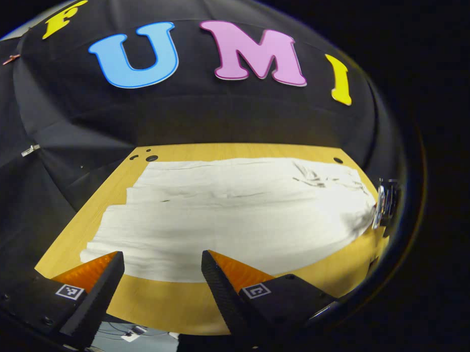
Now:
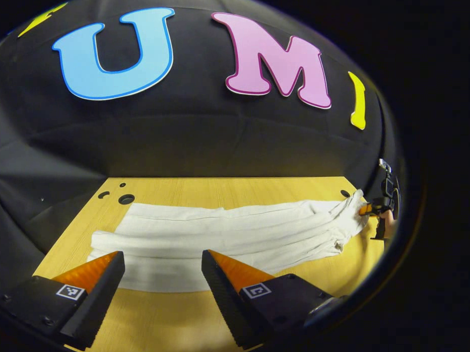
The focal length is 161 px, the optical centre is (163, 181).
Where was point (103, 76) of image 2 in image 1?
[132, 72]
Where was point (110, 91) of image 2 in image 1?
[139, 82]
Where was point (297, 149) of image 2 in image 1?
[283, 119]
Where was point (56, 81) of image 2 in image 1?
[96, 75]
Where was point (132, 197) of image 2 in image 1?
[156, 156]
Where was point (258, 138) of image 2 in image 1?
[246, 111]
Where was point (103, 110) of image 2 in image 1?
[132, 94]
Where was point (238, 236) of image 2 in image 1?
[231, 177]
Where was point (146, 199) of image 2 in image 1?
[166, 159]
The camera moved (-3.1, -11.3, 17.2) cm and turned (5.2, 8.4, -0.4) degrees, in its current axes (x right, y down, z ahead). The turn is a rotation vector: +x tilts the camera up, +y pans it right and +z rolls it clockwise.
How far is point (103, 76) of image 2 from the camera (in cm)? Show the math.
Match in image 1: (132, 72)
Lens distortion: too large to triangulate
Depth ≈ 29.5 cm
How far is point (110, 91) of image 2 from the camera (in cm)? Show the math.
Match in image 1: (139, 82)
Lens distortion: too large to triangulate
Depth ≈ 32.4 cm
